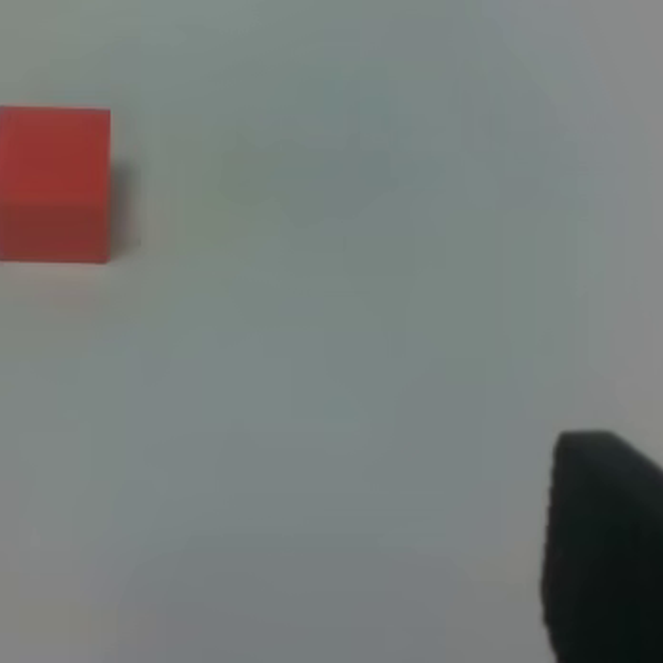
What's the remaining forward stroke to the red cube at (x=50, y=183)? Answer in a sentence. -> To be level with the red cube at (x=50, y=183), the gripper must still advance 0.262 metres.
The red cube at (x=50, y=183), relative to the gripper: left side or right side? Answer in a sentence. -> To bring the tool in line with the red cube at (x=50, y=183), nudge it left.
